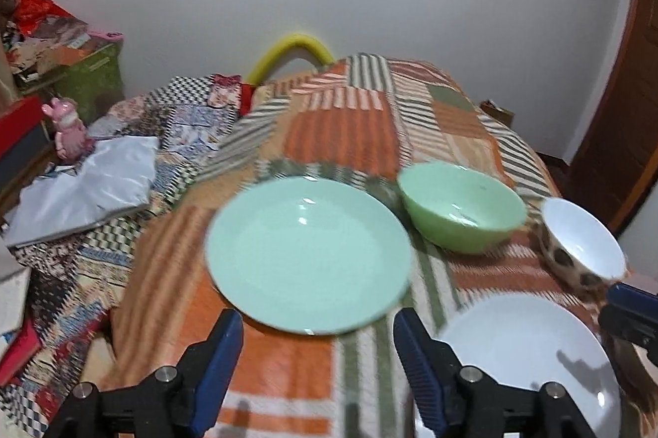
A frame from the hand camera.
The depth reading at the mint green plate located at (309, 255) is 11 in.
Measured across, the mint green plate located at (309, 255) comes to 7 in.
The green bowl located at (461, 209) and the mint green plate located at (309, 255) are 8 in apart.
